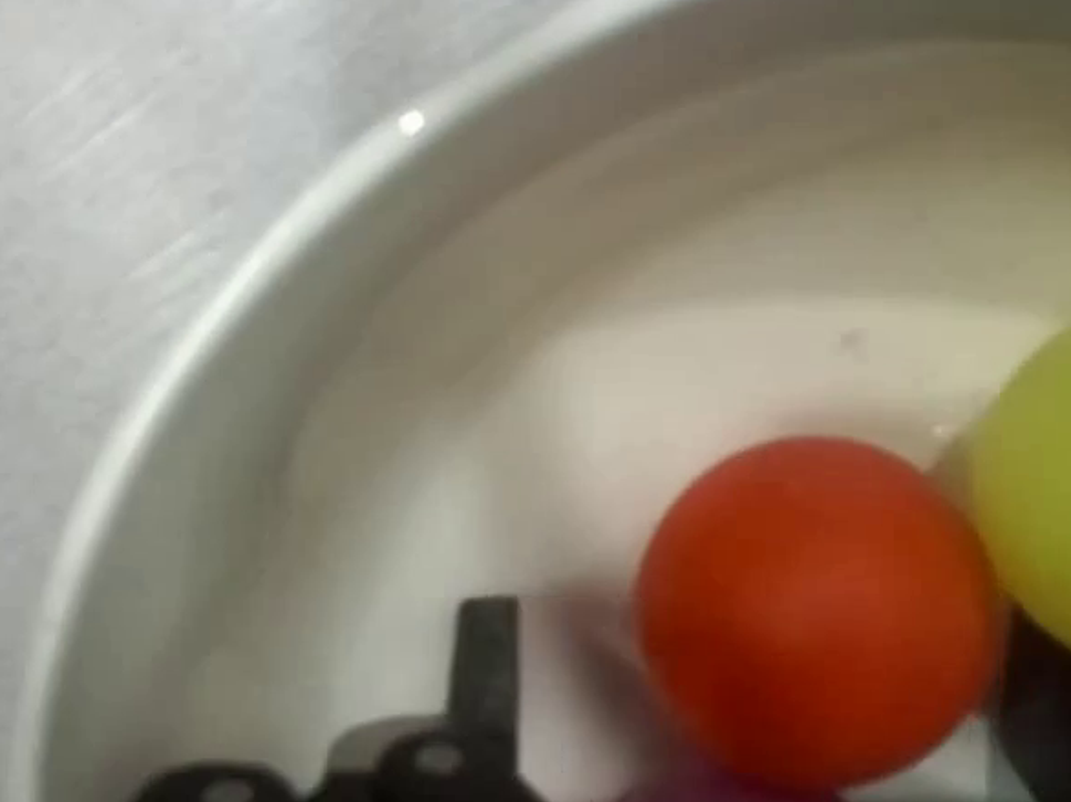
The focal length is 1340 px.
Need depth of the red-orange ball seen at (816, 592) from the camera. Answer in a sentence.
The depth is 143 millimetres.
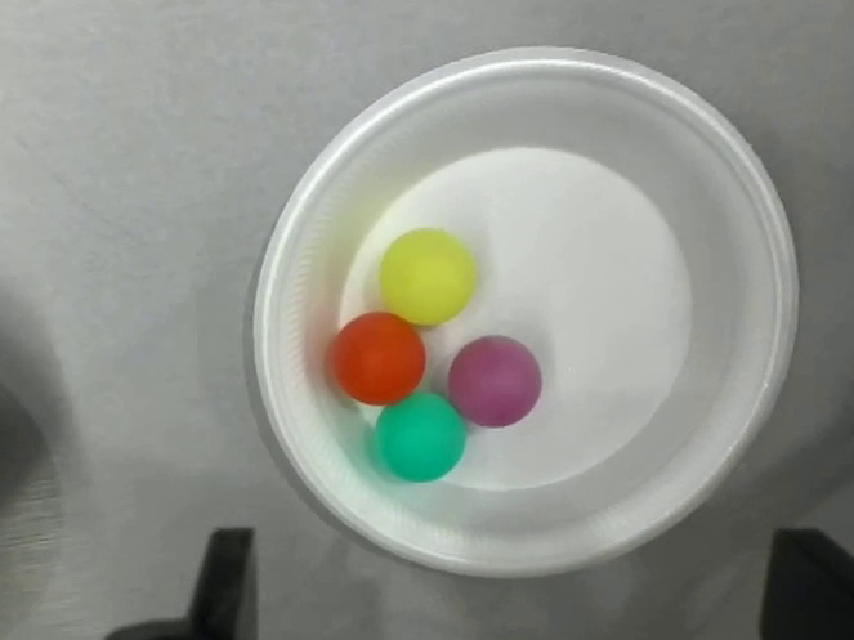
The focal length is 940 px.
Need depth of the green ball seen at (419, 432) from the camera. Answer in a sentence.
The depth is 386 millimetres.
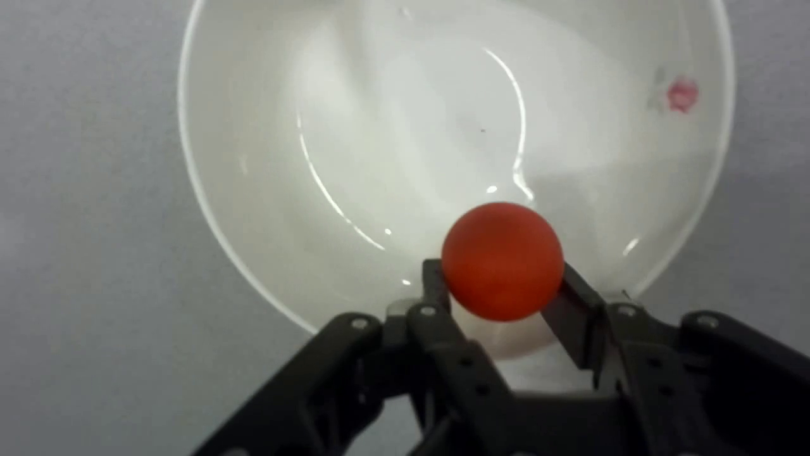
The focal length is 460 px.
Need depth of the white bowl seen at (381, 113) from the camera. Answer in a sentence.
The depth is 213 millimetres.
